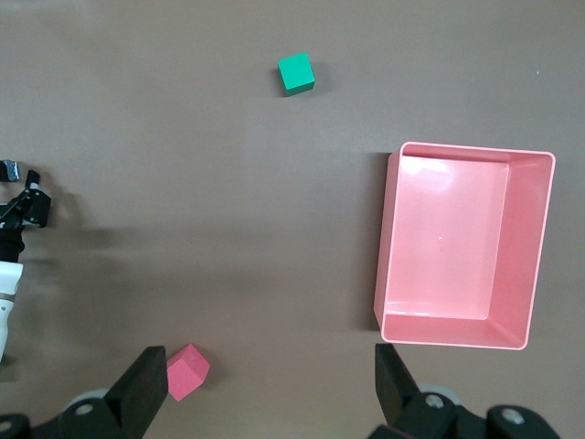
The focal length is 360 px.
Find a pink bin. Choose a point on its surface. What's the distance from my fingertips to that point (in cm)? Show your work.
Where the fingertips would meet: at (271, 349), depth ≈ 16.4 cm
Pink bin: at (466, 208), depth ≈ 64.7 cm
Ahead = object depth − fingertip depth = 64.7 − 16.4 = 48.3 cm
Right of the fingertips ≈ 32.7 cm
Down from the fingertips ≈ -8.3 cm
Total distance = √(ahead² + right² + down²) = √(48.3² + 32.7² + (-8.3)²) = 58.9 cm
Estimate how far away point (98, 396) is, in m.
0.11
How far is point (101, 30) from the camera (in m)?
0.61
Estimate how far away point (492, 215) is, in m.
0.65
